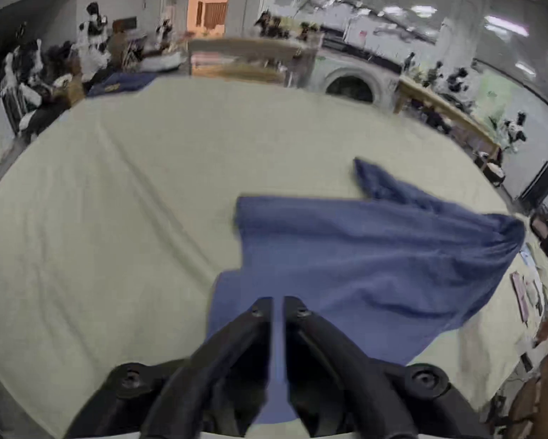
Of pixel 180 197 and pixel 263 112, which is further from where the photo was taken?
pixel 263 112

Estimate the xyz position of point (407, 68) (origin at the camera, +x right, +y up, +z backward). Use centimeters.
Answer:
(397.2, 442.4, -394.9)

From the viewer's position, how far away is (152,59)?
2186 mm

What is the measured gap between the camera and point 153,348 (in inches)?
6.08

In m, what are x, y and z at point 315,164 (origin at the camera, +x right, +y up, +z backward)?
(0.083, 0.110, -0.384)

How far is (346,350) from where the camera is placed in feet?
0.23

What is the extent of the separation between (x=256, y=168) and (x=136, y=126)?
328 millimetres

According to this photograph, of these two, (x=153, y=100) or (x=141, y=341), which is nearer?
(x=141, y=341)

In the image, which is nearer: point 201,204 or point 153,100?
point 201,204

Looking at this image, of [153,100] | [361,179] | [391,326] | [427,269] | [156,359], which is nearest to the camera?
[156,359]

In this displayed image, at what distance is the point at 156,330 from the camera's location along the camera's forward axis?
167 millimetres

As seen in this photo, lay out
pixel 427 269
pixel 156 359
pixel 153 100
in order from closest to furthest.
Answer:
pixel 156 359, pixel 427 269, pixel 153 100

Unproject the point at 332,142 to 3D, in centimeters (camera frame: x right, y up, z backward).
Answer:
(14.3, 18.7, -45.5)

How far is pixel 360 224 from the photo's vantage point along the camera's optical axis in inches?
11.08

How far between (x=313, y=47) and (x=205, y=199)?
124.5 cm

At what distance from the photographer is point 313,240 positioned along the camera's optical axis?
26.5 centimetres

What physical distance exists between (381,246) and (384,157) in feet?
1.01

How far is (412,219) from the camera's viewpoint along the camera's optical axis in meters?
0.30

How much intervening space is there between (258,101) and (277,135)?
0.743ft

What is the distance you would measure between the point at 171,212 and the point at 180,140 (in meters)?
0.19

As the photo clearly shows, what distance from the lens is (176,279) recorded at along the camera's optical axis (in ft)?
0.68

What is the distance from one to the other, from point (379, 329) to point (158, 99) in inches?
29.85

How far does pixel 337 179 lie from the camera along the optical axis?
0.36 meters
